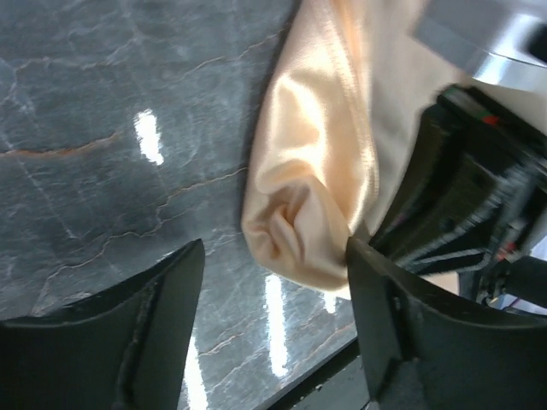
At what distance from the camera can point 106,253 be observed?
0.441ft

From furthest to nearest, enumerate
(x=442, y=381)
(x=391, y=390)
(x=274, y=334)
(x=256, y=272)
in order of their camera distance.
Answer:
1. (x=274, y=334)
2. (x=256, y=272)
3. (x=391, y=390)
4. (x=442, y=381)

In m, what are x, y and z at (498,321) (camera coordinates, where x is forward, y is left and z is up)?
(0.060, -0.040, -0.021)

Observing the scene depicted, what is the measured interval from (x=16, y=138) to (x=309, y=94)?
12.5cm

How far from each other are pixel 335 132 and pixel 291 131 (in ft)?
0.101

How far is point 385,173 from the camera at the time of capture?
240 millimetres

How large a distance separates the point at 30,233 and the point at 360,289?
0.119 metres

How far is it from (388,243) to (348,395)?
0.539 ft

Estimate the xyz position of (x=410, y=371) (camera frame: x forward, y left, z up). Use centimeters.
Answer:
(7.8, -3.1, -3.9)

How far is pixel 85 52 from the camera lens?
11.3 centimetres

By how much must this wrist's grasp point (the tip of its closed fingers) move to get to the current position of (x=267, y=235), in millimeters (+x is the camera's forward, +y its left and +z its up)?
(25, 4, 4)

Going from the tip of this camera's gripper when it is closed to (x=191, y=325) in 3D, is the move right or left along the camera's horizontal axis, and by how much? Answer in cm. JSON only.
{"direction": "left", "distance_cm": 3.1}

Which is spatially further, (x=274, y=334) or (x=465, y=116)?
(x=274, y=334)

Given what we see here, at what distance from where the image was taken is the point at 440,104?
16.4 centimetres

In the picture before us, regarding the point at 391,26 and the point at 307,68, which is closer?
the point at 307,68

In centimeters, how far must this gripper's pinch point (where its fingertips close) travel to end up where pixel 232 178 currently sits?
4.1

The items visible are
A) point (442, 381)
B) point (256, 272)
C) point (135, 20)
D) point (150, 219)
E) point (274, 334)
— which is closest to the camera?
point (442, 381)

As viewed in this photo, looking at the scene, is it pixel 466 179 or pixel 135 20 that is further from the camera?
pixel 466 179

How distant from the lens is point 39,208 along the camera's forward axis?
0.381ft

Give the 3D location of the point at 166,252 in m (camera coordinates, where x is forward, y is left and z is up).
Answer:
(0.151, 0.051, -0.021)

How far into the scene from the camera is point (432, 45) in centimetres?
12.3

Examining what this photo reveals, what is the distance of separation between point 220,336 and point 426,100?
0.219 metres

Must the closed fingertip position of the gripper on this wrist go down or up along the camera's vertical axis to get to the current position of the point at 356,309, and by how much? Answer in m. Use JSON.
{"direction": "down", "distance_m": 0.021}

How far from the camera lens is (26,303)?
12.1 cm

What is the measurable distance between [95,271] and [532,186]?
186mm

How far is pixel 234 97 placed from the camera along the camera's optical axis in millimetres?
153

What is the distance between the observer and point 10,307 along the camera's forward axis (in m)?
0.118
